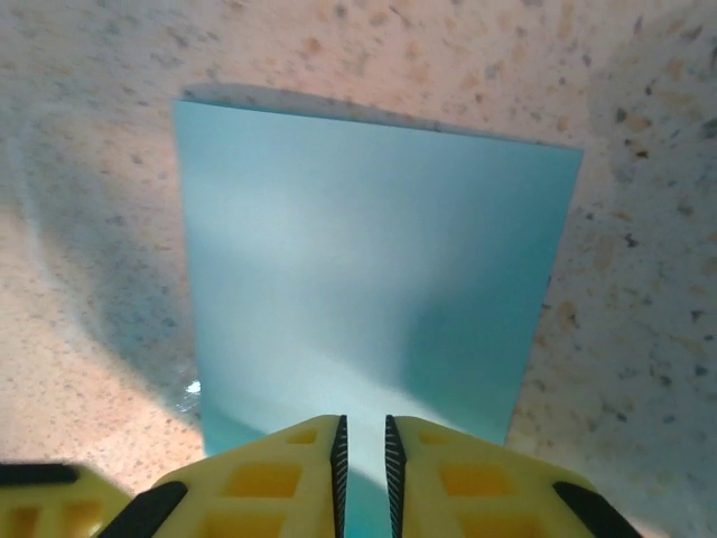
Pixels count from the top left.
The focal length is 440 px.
[request] What is the depth value of the surface at (546, 391)? Answer in a sentence.
[reply] Looking through the camera, the surface at (546, 391) is about 84 millimeters away.
[request] Between the surface at (58, 45) and the surface at (434, 21), which is further from where the shot was taken? Answer in a sentence.
[reply] Out of the surface at (434, 21) and the surface at (58, 45), the one further from the camera is the surface at (58, 45).
[request] distance camera the surface at (12, 164)
Answer in a sentence.
[reply] Looking through the camera, the surface at (12, 164) is about 179 millimeters away.
[request] farther from camera: the surface at (211, 44) or the surface at (673, 447)? Answer in a sentence.
[reply] Of the surface at (211, 44) and the surface at (673, 447), the camera is farther from the surface at (211, 44).
[request] From the surface at (58, 45), how far is the surface at (673, 447)? Answer in a sentence.
[reply] Measured in 3D, the distance from the surface at (58, 45) to the surface at (673, 447) is 190 millimeters.
[request] distance camera the surface at (245, 478)
Answer in a sentence.
[reply] From the viewpoint of this photo, the surface at (245, 478) is 70 millimeters away.
